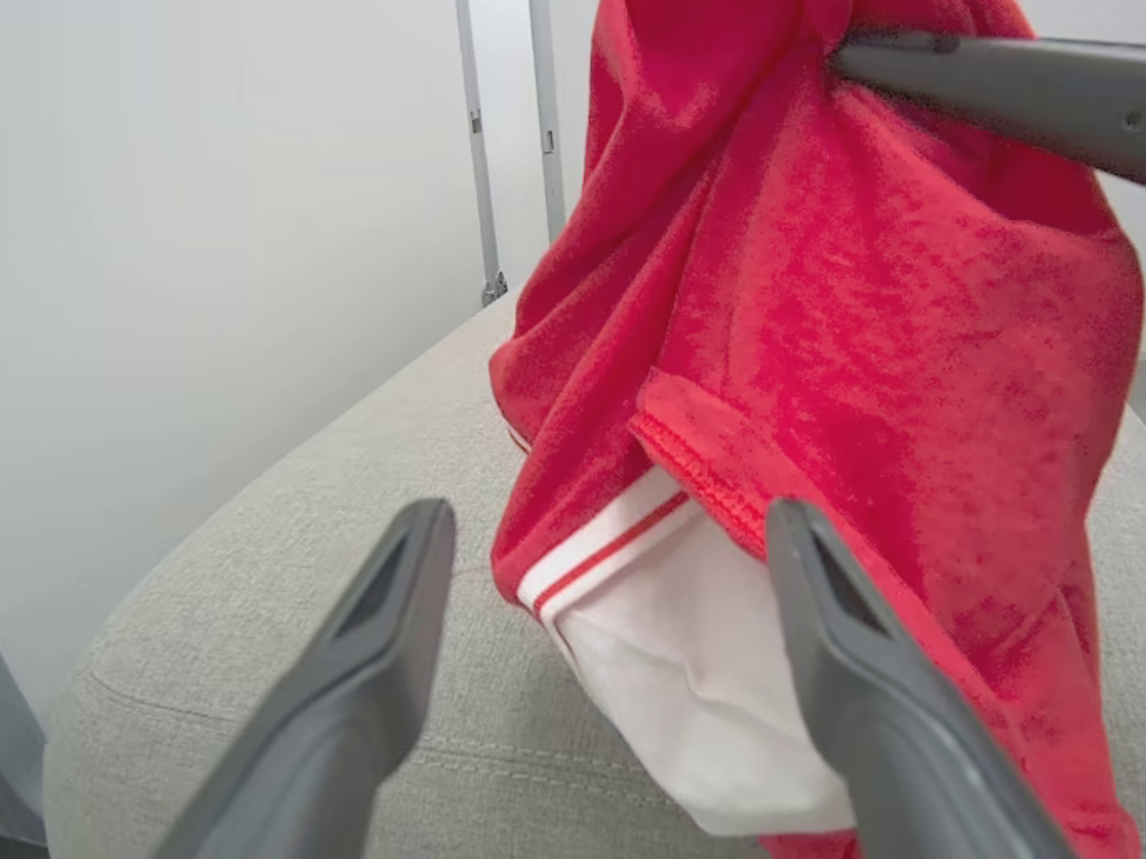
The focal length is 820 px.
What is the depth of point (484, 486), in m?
0.397
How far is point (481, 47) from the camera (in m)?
1.341
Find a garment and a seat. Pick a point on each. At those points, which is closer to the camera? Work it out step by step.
Garment: at (836, 309), depth ≈ 16.9 cm
Seat: at (502, 824), depth ≈ 27.6 cm
Compare the depths: 16.9 < 27.6
Closer: garment
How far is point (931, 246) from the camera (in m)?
0.161
